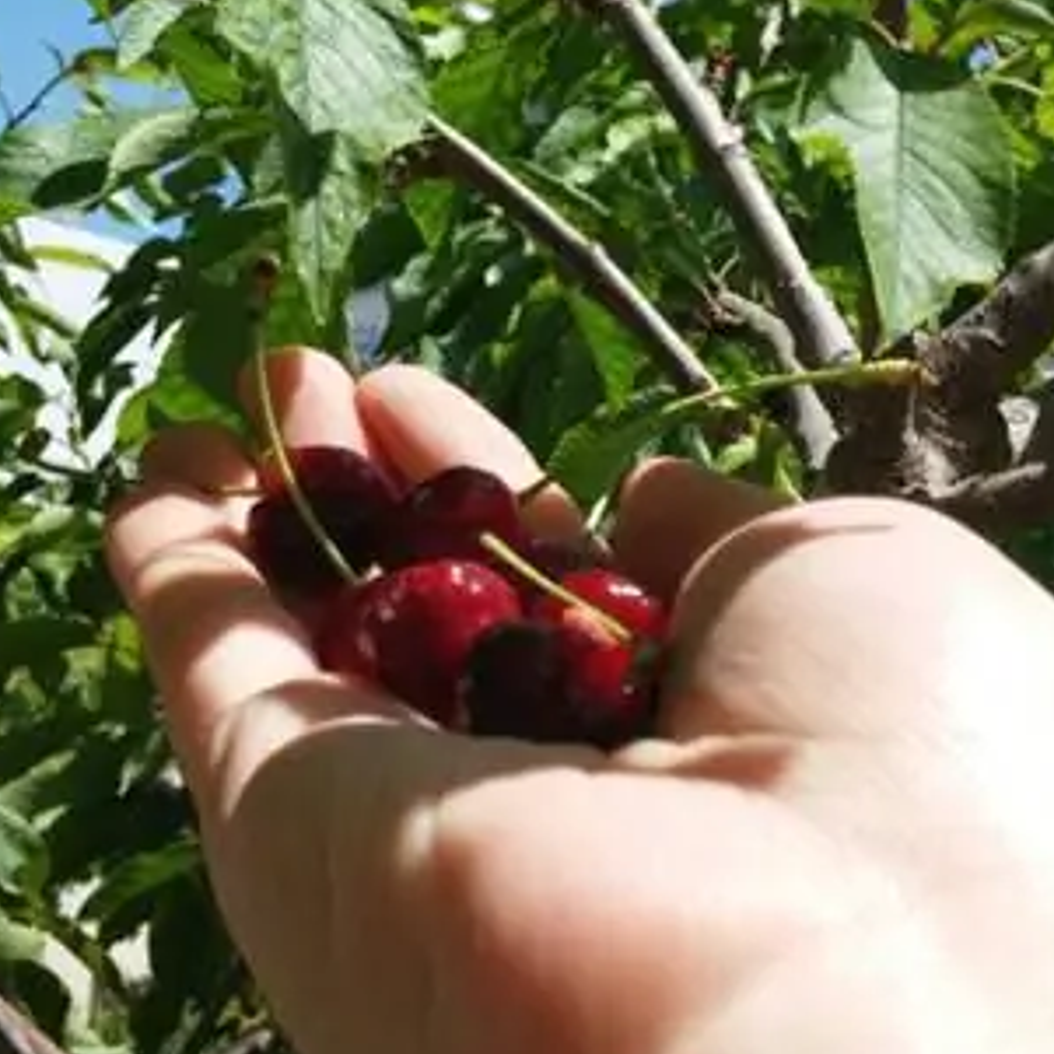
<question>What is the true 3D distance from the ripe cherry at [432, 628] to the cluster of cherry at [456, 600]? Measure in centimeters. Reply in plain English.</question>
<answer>Between the ripe cherry at [432, 628] and the cluster of cherry at [456, 600], the distance is 0.6cm.</answer>
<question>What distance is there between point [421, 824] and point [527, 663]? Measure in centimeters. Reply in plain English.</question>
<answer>A string stretched from point [421, 824] to point [527, 663] would measure 4.9cm.</answer>
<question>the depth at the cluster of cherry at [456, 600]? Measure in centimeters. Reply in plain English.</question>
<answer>The distance from the camera to the cluster of cherry at [456, 600] is 45.9cm.</answer>
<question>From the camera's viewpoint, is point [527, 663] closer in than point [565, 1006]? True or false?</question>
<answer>False.</answer>
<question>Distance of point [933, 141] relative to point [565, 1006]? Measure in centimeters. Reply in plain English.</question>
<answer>Point [933, 141] lies at a distance from point [565, 1006] of about 11.1cm.</answer>
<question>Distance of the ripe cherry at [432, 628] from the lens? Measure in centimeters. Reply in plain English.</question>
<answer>The z-distance from the camera to the ripe cherry at [432, 628] is 46.1cm.</answer>
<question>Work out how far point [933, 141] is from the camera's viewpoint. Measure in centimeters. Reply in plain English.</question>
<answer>In camera coordinates, point [933, 141] has a depth of 41.9cm.</answer>
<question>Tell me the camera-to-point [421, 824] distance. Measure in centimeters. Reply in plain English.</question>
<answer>The depth of point [421, 824] is 39.3cm.</answer>
